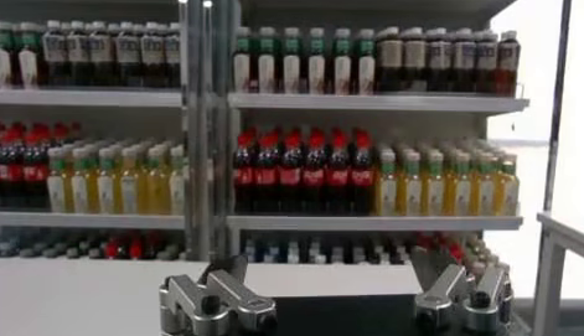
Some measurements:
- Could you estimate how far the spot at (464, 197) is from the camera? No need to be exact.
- roughly 118 cm
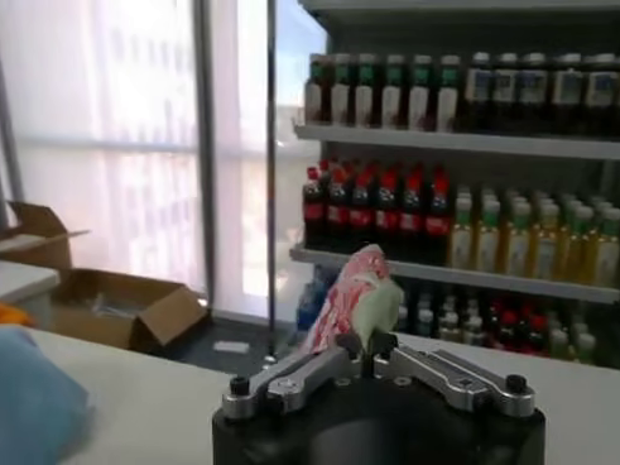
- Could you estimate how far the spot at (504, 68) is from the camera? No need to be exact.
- roughly 102 cm
